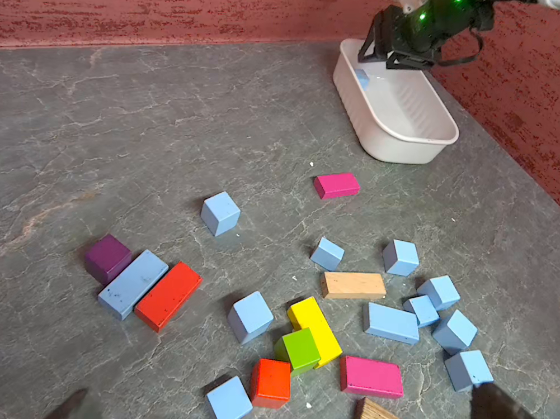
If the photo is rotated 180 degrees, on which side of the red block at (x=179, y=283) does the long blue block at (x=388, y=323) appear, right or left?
left
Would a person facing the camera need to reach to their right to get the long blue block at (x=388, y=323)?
no
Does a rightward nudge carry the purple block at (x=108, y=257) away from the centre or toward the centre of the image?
toward the centre
